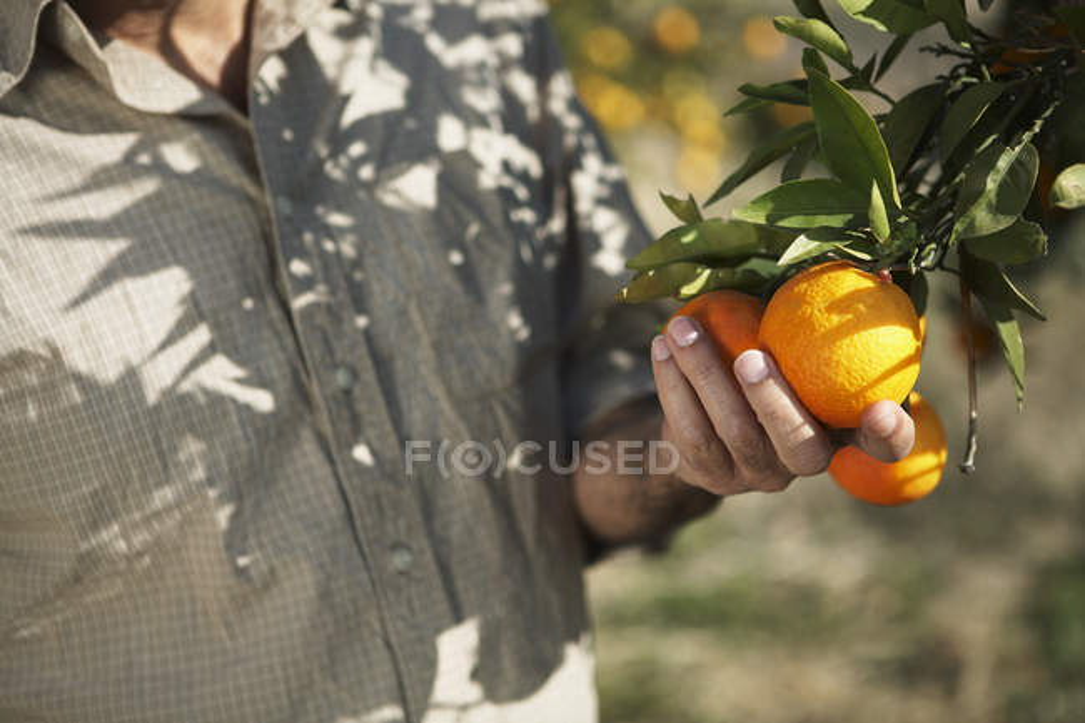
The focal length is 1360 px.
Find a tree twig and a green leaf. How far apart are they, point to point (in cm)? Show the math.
Tree twig: at (972, 381), depth ≈ 57.4 cm
Green leaf: at (711, 244), depth ≈ 59.5 cm
Gap across the image ≈ 12.3 cm
Depth gap = 59.5 − 57.4 = 2.1 cm
Total distance = √(gap across the image² + depth gap²) = √(12.3² + 2.1²) = 12.5 cm
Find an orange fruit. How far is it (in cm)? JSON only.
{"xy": [843, 341], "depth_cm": 55.0}
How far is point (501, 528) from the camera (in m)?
0.815
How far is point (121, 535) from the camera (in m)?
0.716
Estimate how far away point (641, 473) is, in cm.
83.8
